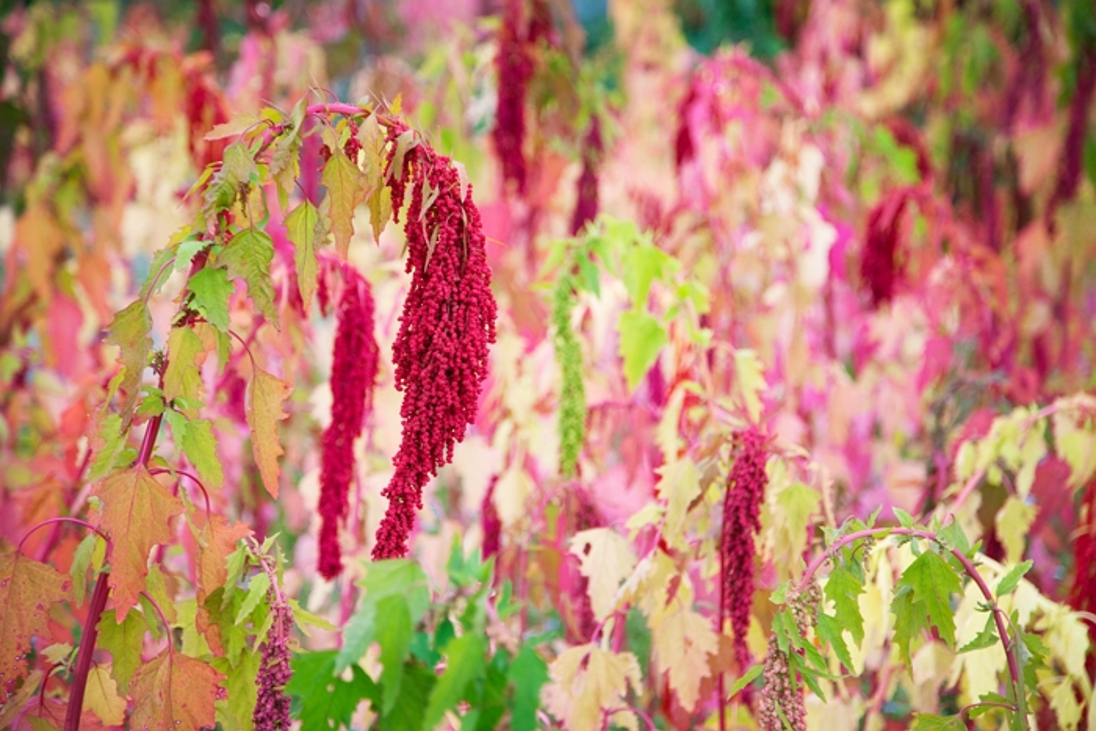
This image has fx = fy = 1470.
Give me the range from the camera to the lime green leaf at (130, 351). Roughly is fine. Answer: About 99 centimeters.
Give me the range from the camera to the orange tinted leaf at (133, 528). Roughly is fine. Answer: About 98 centimeters.
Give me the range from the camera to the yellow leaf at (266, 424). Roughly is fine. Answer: About 104 centimeters.
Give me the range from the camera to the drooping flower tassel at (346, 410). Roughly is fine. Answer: About 114 centimeters.
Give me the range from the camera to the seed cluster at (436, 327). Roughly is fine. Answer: About 99 centimeters.
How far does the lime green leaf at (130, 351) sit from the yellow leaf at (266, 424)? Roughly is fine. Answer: About 11 centimeters.
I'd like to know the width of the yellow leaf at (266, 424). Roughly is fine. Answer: About 3 centimeters.
